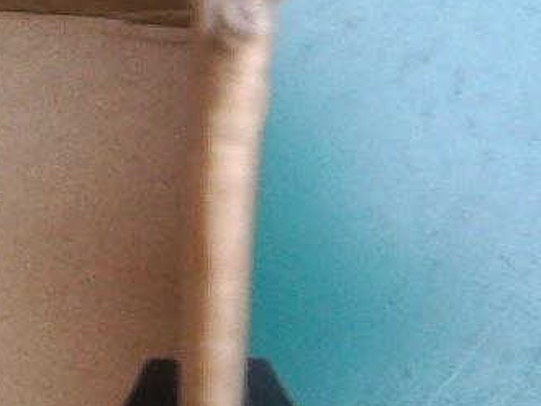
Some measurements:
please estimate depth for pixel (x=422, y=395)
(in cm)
From the lens, pixel (x=422, y=395) is about 17.6 cm away.

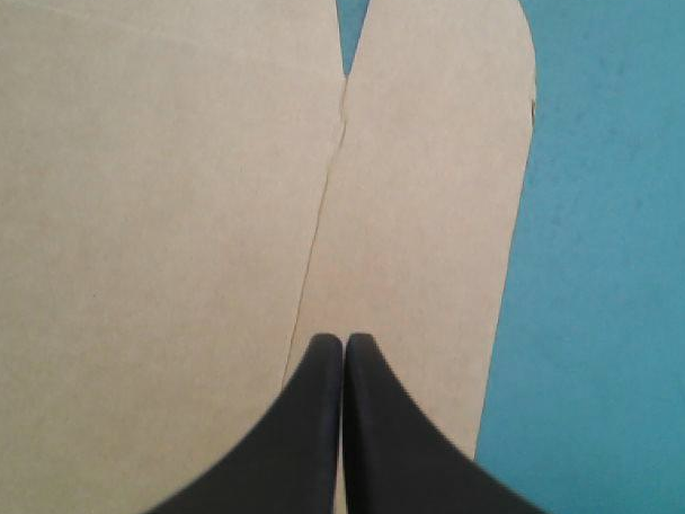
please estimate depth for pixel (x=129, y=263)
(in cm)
From the lens, pixel (x=129, y=263) is about 27.8 cm away.

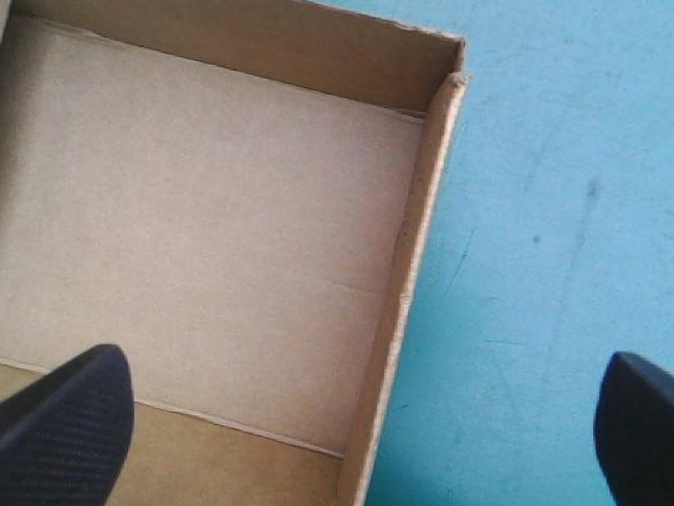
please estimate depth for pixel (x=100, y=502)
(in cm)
From the lens, pixel (x=100, y=502) is about 11.4 cm away.

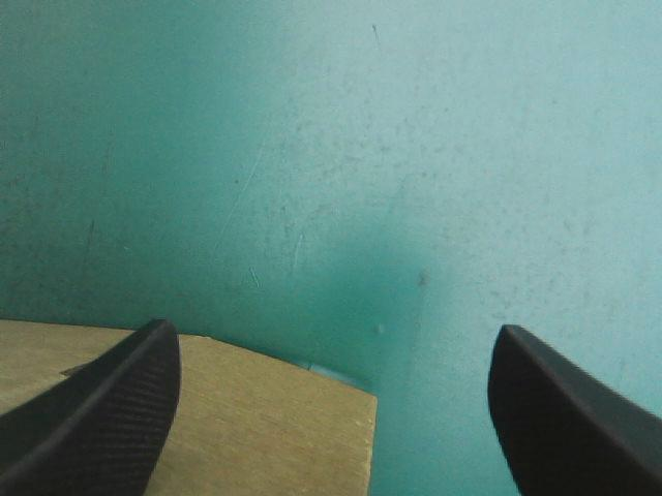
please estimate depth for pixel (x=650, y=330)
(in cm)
From the lens, pixel (x=650, y=330) is about 27.2 cm away.

